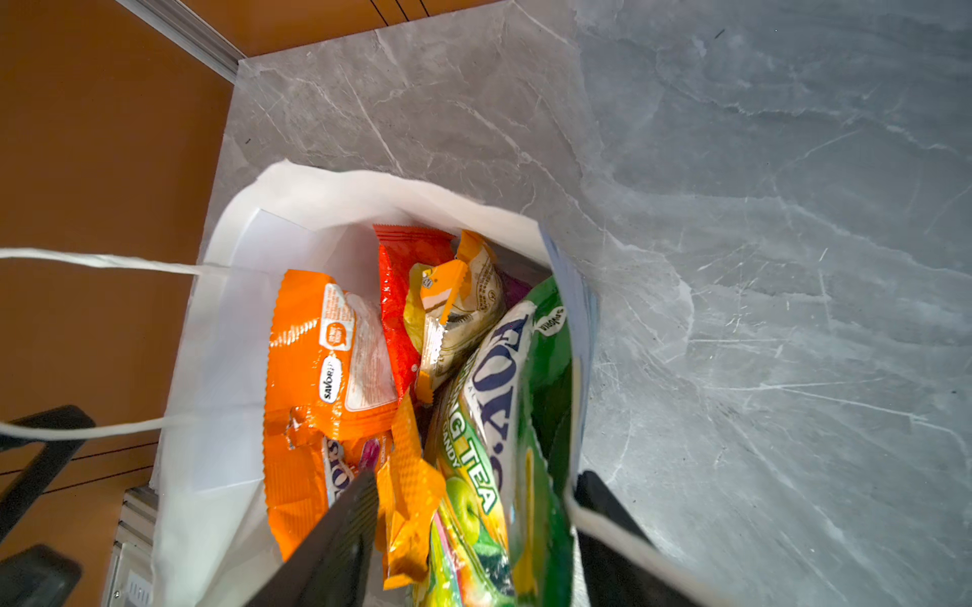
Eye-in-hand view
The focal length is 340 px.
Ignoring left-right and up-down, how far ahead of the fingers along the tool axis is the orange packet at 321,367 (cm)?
6.8 centimetres or so.
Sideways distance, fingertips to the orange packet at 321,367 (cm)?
Probably 7.4 centimetres to the left.
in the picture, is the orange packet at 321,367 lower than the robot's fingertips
No.
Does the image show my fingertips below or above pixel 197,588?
The fingertips appear above pixel 197,588 in the image.
